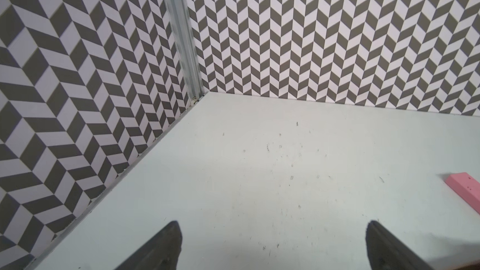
The straight-line distance between the gripper tips and the pink block is 0.315 metres.
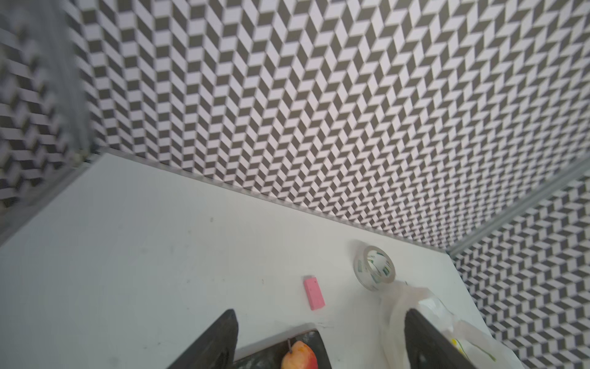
The straight-line distance between the gripper tips and the pink eraser block is 0.382 metres.
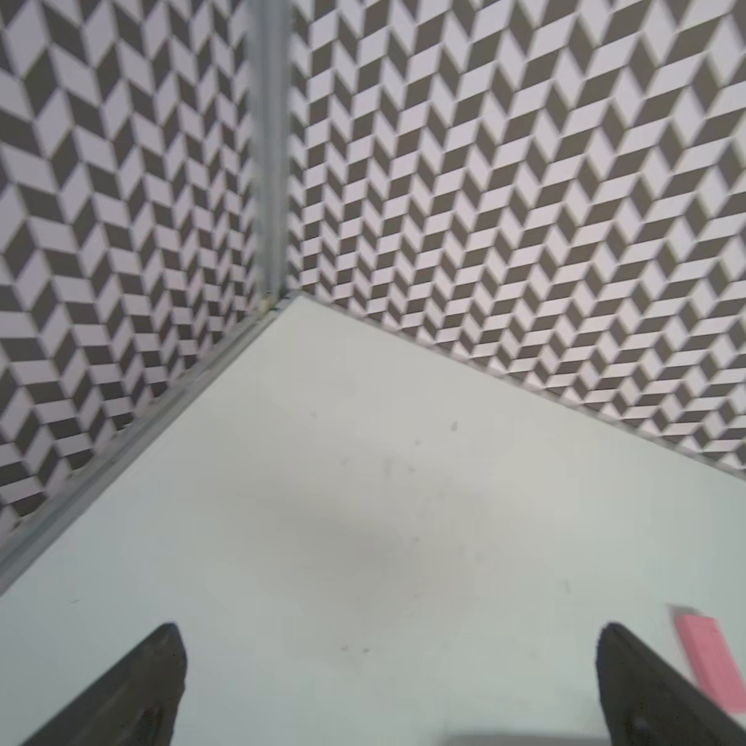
The straight-line distance between the gripper tips and the small pink block is 0.368 metres.
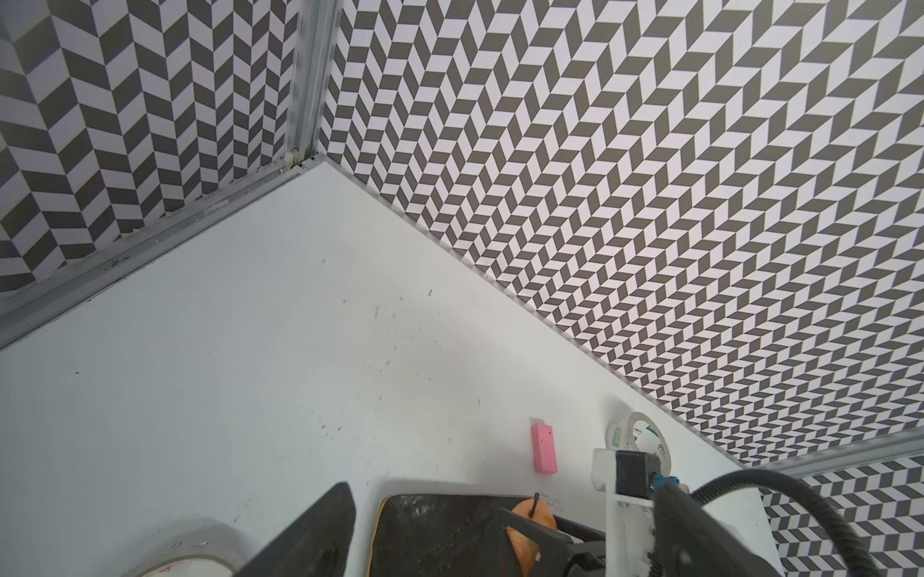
The straight-line distance between the gripper tips and the pink eraser block is 0.394 metres.
